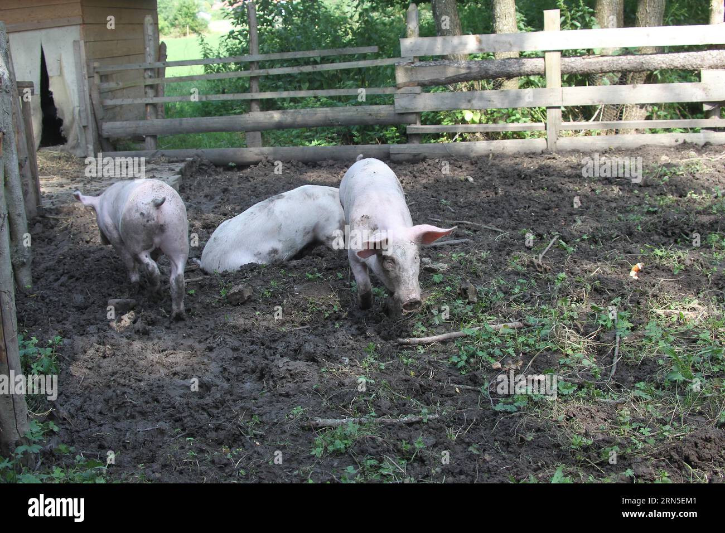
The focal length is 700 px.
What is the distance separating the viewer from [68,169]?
10.9 metres

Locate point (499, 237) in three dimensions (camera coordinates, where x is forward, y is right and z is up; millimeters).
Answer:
(6562, 1288, 270)

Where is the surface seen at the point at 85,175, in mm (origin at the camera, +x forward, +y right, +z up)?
(10492, -4164, 1363)

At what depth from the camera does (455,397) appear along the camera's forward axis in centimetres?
410

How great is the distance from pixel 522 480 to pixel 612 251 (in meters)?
3.21

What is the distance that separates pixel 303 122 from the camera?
10.8 m

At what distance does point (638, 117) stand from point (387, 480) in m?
8.77

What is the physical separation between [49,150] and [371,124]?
567cm

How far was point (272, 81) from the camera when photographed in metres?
13.3

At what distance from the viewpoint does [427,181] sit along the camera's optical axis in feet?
29.0

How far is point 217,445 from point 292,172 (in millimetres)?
6653

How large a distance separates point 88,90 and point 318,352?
349 inches

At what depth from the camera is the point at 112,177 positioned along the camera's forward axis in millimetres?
10516

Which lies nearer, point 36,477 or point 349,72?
point 36,477

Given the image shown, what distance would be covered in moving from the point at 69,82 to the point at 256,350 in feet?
30.3

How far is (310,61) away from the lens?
524 inches

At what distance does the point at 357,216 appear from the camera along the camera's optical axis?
518 centimetres

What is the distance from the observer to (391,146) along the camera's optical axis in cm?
1013

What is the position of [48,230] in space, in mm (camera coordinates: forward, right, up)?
(7676, -3451, 396)

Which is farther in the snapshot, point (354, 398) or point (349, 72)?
point (349, 72)
